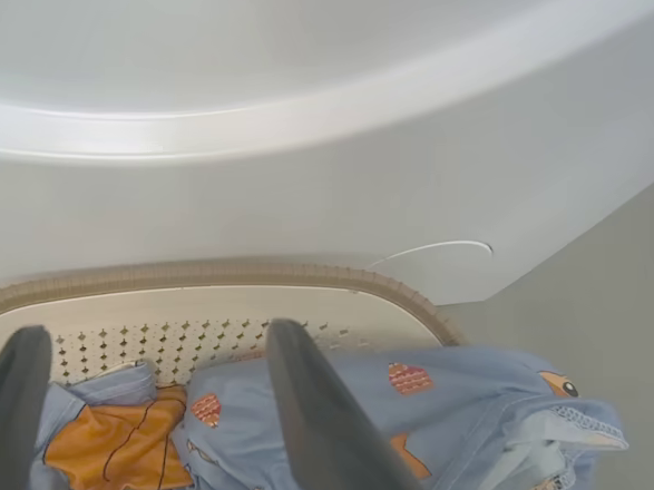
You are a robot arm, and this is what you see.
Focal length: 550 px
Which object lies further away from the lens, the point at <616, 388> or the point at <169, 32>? point at <616, 388>
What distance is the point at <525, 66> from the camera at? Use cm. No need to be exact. 25
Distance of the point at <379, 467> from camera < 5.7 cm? no
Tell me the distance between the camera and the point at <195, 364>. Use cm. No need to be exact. 37
